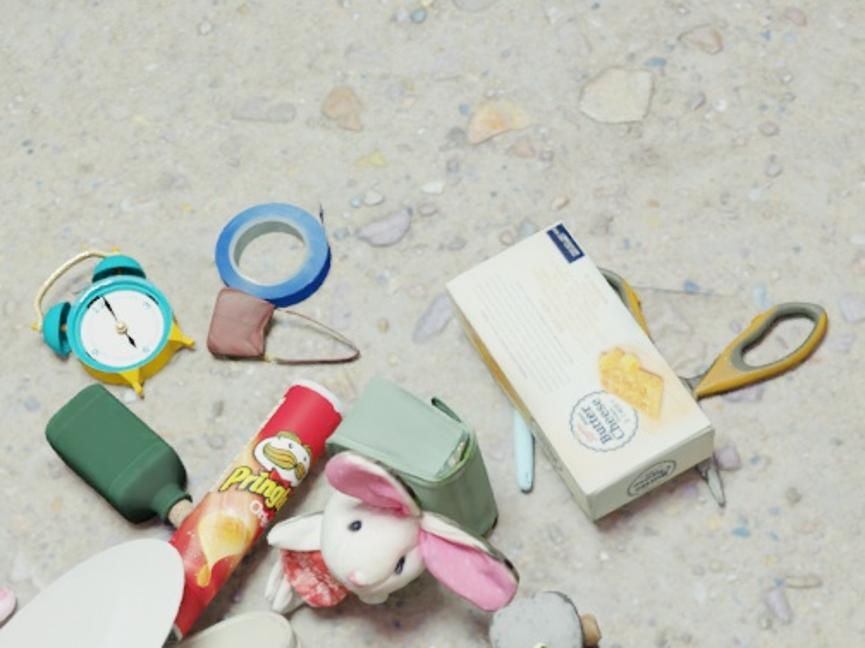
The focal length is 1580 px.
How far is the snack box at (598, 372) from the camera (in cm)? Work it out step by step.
Edge pixels: (507, 248), (662, 486)
True size across the view ≈ 20.9 cm
Apparent size = √((662 − 507)² + (486 − 248)²) = 284 px
Depth = focal length × true size / apparent size = 1580 × 20.9 / 284 = 116.3 cm
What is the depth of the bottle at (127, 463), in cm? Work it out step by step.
Edge pixels: (63, 406), (183, 516)
True size across the view ≈ 12.3 cm
Apparent size = √((183 − 63)² + (516 − 406)²) = 163 px
Depth = focal length × true size / apparent size = 1580 × 12.3 / 163 = 119.2 cm
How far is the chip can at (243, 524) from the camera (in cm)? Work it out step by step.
Edge pixels: (341, 407), (171, 634)
True size across the view ≈ 20.6 cm
Apparent size = √((341 − 171)² + (634 − 407)²) = 284 px
Depth = focal length × true size / apparent size = 1580 × 20.6 / 284 = 114.6 cm
